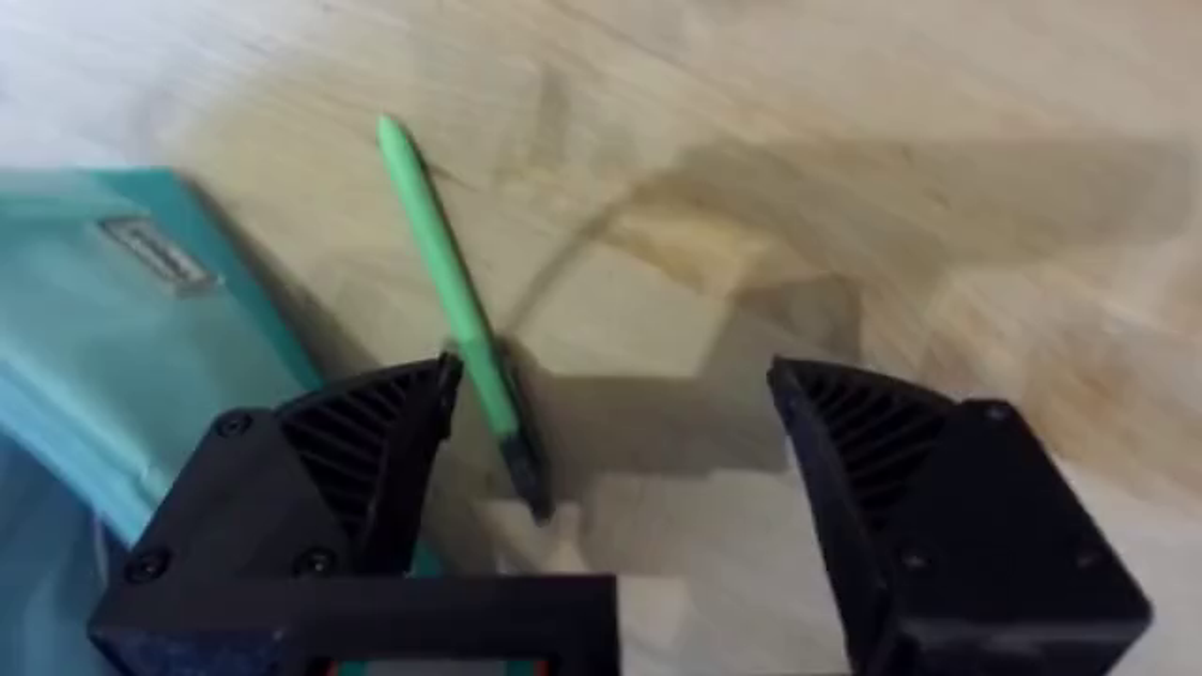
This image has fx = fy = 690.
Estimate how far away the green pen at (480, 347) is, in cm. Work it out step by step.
Real span ≈ 15.2 cm
Endpoints: (387, 115), (549, 517)
Span in pixels = √((549 − 387)² + (517 − 115)²) = 433 px
Distance from the camera = focal length × real span ÷ span in pixels = 690 × 15.2 ÷ 433 = 24.2 cm
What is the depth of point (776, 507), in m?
0.236
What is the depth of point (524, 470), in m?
0.239
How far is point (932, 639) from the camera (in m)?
0.100
